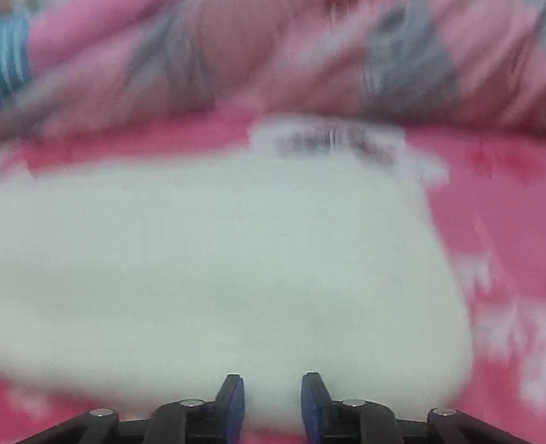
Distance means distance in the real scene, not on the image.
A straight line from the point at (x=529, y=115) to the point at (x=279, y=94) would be 35 centimetres long.
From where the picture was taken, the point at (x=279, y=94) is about 55 centimetres away.
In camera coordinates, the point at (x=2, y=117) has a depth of 60 centimetres.
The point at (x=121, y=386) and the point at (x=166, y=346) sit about 3 centimetres from each other.
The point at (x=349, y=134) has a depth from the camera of 52 centimetres.
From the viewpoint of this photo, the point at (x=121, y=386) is 15 centimetres away.
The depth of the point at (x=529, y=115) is 49 centimetres.
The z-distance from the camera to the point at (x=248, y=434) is 14 centimetres.
